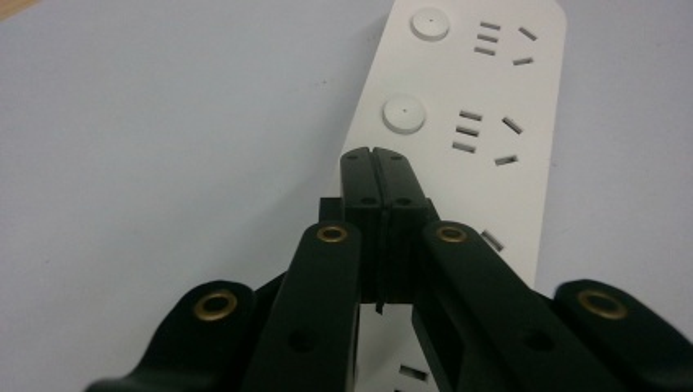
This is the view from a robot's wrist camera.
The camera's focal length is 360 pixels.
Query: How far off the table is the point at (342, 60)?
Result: Measured up from the table, the point at (342, 60) is at 0.0 centimetres.
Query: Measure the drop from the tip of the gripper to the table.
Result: The tool tip's height over the table is 3.8 centimetres.
